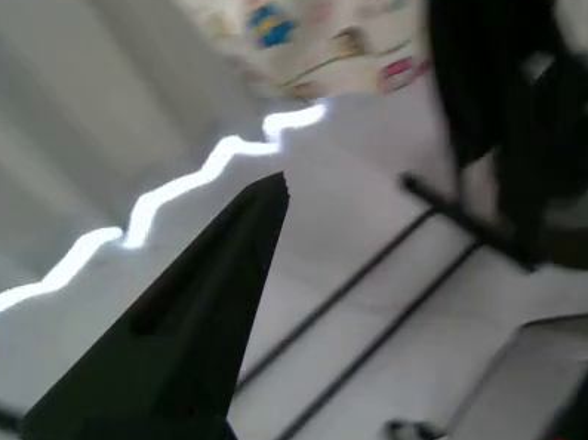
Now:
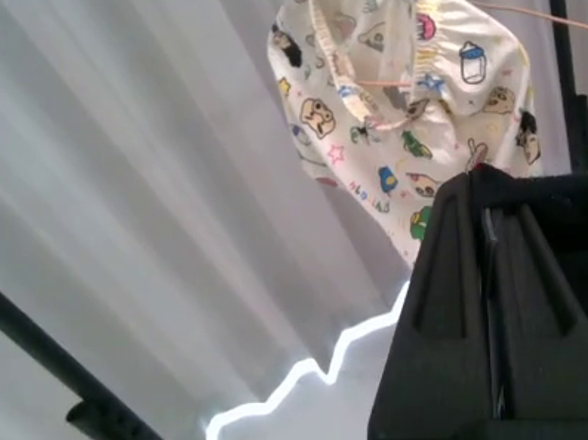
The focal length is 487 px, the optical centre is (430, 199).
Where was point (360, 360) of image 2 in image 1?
[173, 222]
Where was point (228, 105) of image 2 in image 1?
out of view
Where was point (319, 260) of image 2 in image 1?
[99, 99]
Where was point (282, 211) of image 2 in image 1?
[24, 21]
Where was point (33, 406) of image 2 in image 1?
out of view
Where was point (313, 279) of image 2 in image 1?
[94, 124]
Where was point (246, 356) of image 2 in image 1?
[6, 226]
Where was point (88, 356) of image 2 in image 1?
out of view
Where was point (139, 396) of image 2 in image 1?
out of view
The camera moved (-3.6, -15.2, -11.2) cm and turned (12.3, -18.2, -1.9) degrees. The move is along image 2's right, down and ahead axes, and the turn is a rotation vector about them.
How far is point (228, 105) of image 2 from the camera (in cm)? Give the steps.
Match in image 1: out of view, so can't triangulate
Depth by eye: about 101.5 cm
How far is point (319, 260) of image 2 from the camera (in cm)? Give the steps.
Match in image 1: (99, 99)
Lens distortion: small
Corrected for the turn = (99, 99) rotated by (-12.3, 18.2, 1.9) degrees = (296, 205)
Shift in y = 205 - 260 = -55 px
Pixels from centre = 205 - 199 = 6 px
Depth = (focal length * move down - pixels from centre * move ahead) / shift = (487 * (-15.2) - 6 * (-11.2)) / (-55) = (-7402.4 - (-67.2)) / (-55) = -7335.2 / (-55) = 133.4 cm
